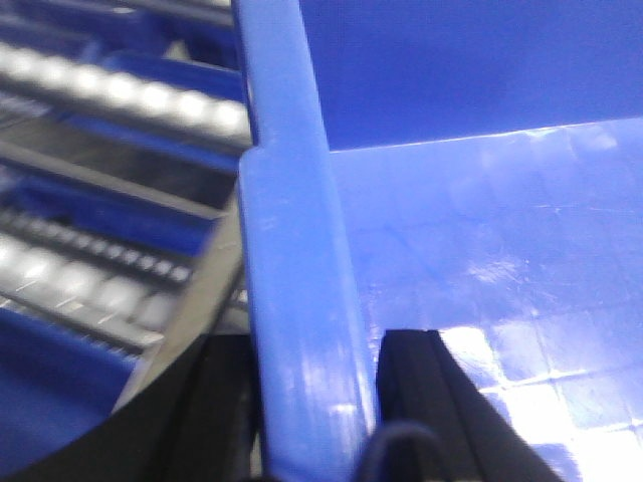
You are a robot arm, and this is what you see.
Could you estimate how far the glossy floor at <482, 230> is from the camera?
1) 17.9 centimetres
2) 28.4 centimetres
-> 2)
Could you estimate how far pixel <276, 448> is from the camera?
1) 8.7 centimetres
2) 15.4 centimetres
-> 1)
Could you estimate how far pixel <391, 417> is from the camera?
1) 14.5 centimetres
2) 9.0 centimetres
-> 2)
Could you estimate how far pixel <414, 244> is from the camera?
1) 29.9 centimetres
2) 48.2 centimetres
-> 1)
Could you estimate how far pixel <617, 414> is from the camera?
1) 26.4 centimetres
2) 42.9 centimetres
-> 1)
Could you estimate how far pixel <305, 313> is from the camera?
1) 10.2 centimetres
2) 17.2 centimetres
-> 1)
